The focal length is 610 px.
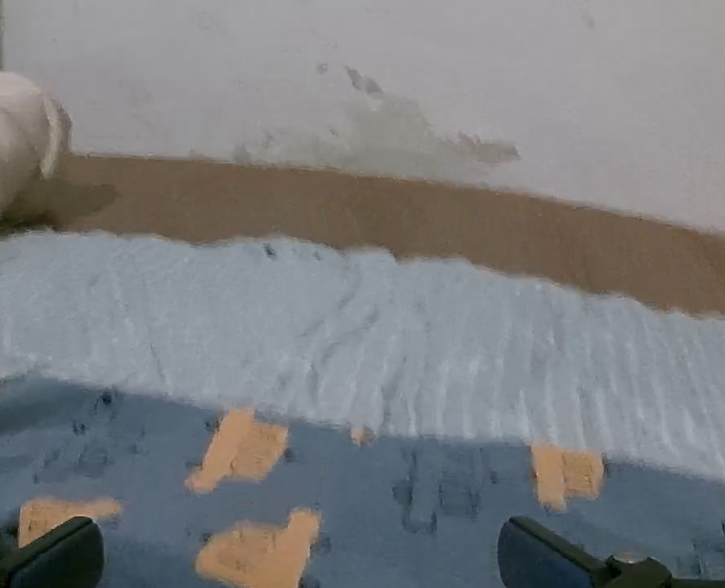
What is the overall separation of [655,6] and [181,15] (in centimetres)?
112.1

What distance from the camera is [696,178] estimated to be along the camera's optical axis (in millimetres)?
1217

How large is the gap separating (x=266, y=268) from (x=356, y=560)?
408 mm

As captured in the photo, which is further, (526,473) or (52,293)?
(52,293)

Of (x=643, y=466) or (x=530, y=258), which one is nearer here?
(x=643, y=466)

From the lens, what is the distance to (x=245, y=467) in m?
0.320

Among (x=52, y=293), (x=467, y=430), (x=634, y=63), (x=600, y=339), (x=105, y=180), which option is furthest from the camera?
(x=105, y=180)

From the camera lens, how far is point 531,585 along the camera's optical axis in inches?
4.28

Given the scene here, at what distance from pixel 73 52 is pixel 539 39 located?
123.1cm

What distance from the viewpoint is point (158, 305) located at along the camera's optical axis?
1.740 feet

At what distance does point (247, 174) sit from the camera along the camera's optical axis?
1338 mm

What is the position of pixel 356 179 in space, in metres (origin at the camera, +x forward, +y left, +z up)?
(1.306, 0.010, 0.248)

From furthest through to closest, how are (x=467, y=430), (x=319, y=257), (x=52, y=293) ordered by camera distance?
1. (x=319, y=257)
2. (x=52, y=293)
3. (x=467, y=430)

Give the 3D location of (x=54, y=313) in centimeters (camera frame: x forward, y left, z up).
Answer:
(51.0, 28.0, -1.2)

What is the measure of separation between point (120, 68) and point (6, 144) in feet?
2.741

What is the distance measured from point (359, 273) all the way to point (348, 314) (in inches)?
3.85

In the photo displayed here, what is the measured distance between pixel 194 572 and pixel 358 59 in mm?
1302

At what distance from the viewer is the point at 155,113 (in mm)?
1522

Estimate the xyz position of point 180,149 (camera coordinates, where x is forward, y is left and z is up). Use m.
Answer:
(1.540, 0.471, 0.393)

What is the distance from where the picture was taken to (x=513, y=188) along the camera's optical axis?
1354mm

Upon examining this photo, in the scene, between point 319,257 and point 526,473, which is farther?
point 319,257

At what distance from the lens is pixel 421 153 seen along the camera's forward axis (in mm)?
1388

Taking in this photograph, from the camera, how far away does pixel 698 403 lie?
404 millimetres
